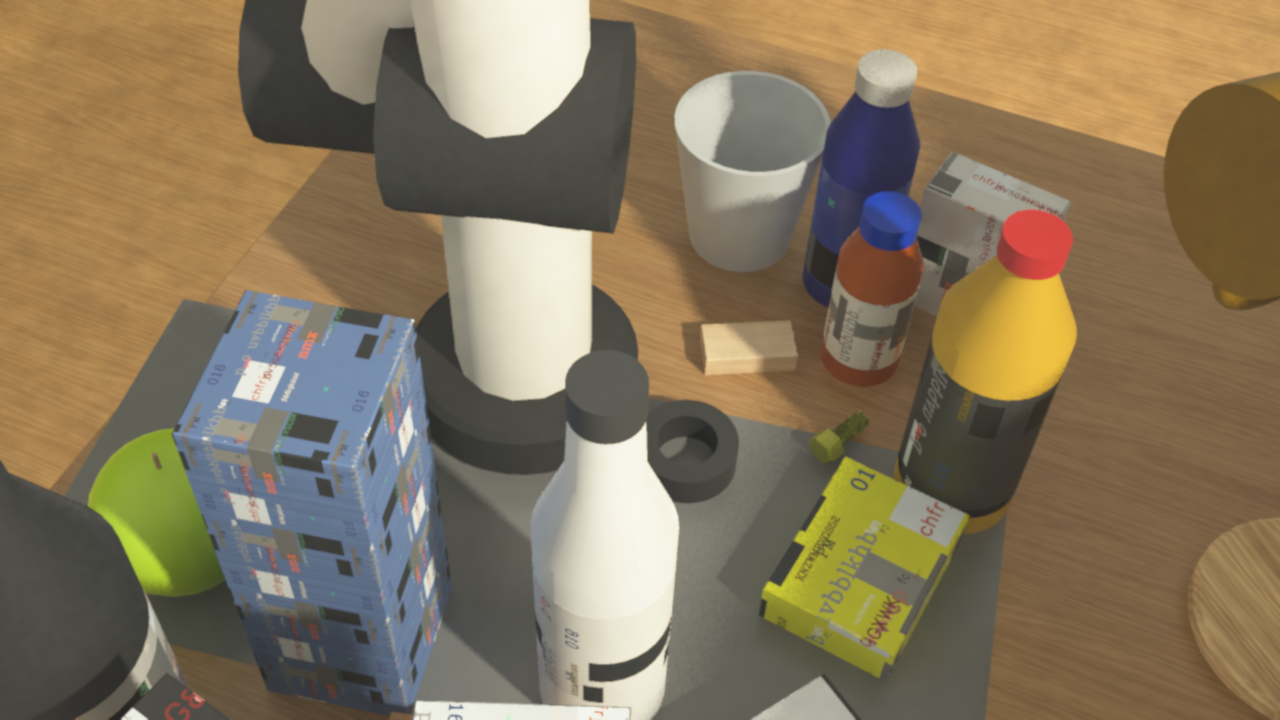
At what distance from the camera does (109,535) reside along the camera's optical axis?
517 millimetres

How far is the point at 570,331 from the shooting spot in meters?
0.732

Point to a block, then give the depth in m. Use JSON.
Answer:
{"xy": [748, 347], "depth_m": 0.813}

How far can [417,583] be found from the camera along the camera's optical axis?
0.651m

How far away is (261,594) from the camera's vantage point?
0.613 meters

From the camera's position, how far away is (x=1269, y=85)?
55.0 cm

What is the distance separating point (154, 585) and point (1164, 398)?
1.787 ft

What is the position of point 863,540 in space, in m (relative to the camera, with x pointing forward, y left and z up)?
(0.719, -0.110, -0.089)

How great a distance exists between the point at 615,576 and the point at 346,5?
269 mm

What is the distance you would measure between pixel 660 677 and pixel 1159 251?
0.436 metres

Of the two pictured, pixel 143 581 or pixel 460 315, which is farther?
pixel 460 315

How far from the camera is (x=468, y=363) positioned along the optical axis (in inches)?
29.73

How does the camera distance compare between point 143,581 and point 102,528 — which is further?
point 143,581

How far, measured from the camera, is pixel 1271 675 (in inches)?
27.28

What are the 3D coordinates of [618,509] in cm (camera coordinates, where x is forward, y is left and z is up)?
(55.1, 0.8, -5.7)

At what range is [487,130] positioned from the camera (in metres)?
0.609

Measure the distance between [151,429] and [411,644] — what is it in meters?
0.221

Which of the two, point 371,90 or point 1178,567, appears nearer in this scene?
point 371,90
